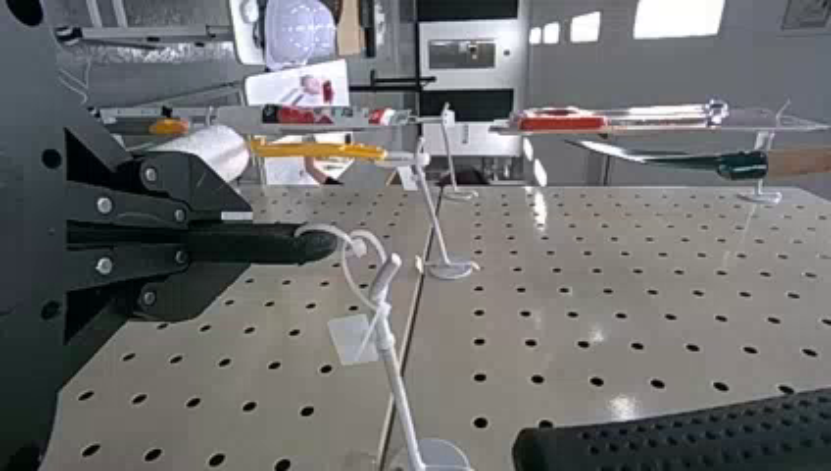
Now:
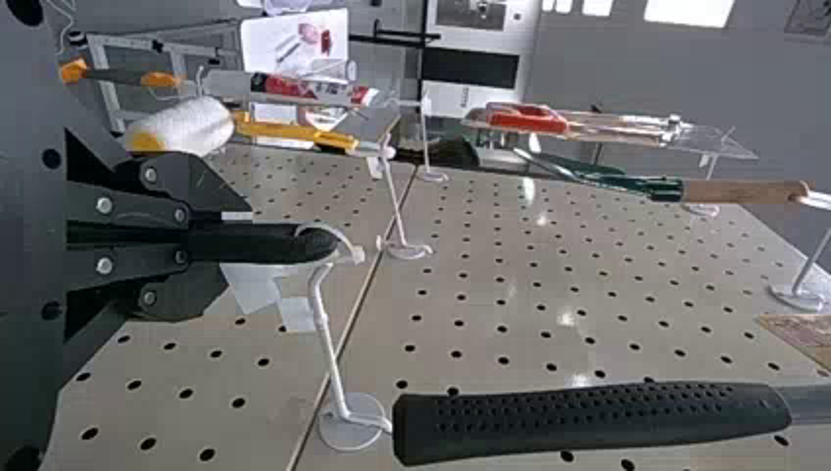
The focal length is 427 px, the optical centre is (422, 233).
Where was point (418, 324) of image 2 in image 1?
[483, 349]
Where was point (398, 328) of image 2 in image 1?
[461, 356]
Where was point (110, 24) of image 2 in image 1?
[122, 99]
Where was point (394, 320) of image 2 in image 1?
[454, 347]
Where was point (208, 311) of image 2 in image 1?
[236, 357]
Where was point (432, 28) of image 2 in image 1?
[426, 72]
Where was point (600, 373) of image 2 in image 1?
[721, 386]
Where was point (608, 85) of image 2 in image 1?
[608, 104]
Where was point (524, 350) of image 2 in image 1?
[617, 366]
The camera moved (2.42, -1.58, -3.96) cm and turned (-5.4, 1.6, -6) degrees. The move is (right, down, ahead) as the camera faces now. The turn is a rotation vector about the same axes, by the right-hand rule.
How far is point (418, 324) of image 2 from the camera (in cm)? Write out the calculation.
Match in image 1: (483, 349)
Lens distortion: small
Corrected for the turn = (483, 349) rotated by (5.4, -1.6, 6) degrees = (460, 311)
Disparity in x = 460 - 418 = 42 px
Pixels from centre = 460 - 422 = 38 px
Depth = (focal length × move right - pixels from centre × move ahead) / disparity = (427 × 2.42 - 38 × (-3.96)) / 42 = (1033.34 - (-150.48)) / 42 = 1183.82 / 42 = 28.2 cm
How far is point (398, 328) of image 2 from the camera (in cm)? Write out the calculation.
Match in image 1: (461, 356)
Lens distortion: small
Corrected for the turn = (461, 356) rotated by (5.4, -1.6, 6) degrees = (438, 316)
Disparity in x = 438 - 398 = 40 px
Pixels from centre = 438 - 422 = 16 px
Depth = (focal length × move right - pixels from centre × move ahead) / disparity = (427 × 2.42 - 16 × (-3.96)) / 40 = (1033.34 - (-63.36)) / 40 = 1096.7 / 40 = 27.4 cm
